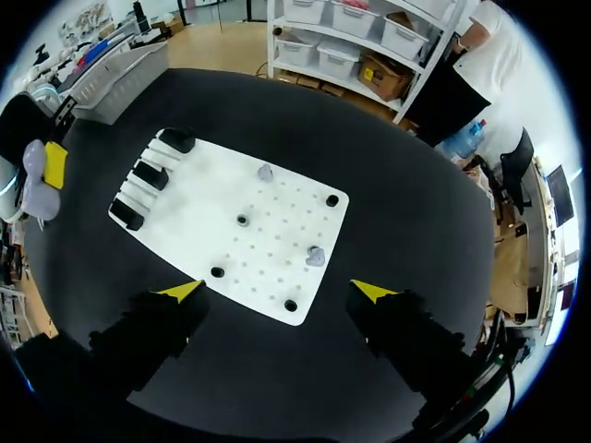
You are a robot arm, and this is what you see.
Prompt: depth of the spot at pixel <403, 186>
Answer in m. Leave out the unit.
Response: 0.238

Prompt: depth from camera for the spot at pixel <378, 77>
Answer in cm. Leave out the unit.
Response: 104.3

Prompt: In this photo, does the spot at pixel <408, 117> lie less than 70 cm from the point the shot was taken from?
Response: no

